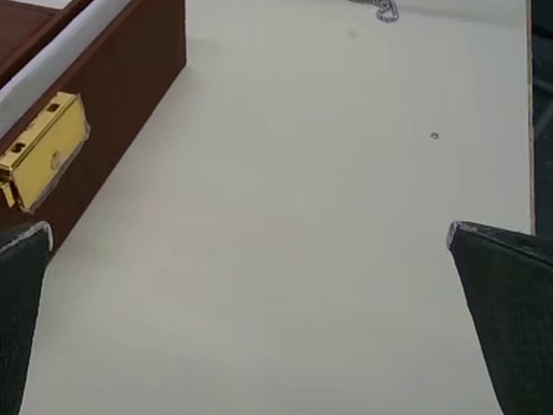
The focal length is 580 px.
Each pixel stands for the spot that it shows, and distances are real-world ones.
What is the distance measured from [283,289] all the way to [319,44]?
0.139m

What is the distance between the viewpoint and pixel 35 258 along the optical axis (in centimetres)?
8.9

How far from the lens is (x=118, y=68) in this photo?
7.37 inches

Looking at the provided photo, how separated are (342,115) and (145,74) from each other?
80 millimetres

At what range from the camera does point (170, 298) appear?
0.558 ft

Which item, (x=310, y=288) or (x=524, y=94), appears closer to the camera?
(x=310, y=288)

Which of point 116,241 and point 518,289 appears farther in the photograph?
point 116,241

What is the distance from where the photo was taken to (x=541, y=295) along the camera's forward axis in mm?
80

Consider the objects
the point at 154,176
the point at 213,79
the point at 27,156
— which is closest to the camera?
the point at 27,156

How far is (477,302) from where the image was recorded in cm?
9.6

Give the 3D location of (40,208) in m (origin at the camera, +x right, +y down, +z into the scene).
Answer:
(-0.067, 0.000, 0.158)

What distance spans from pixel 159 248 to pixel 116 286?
0.019 meters

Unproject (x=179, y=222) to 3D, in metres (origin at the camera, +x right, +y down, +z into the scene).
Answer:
(-0.032, 0.005, 0.191)

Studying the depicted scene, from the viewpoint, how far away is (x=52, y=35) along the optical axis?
16.1cm

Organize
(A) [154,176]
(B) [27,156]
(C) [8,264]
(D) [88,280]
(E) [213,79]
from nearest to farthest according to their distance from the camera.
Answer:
(C) [8,264] → (B) [27,156] → (D) [88,280] → (A) [154,176] → (E) [213,79]

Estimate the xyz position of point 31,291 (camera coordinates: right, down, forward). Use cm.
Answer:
(-3.8, 1.3, 8.7)

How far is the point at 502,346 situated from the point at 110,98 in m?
0.143

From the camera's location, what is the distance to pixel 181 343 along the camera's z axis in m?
0.160

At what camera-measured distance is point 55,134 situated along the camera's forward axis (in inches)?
5.89

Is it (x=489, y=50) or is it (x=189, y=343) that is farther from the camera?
(x=489, y=50)

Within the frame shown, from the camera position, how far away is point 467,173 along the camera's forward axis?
0.217 meters

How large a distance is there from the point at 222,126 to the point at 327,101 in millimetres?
46

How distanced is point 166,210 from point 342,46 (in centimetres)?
12.8
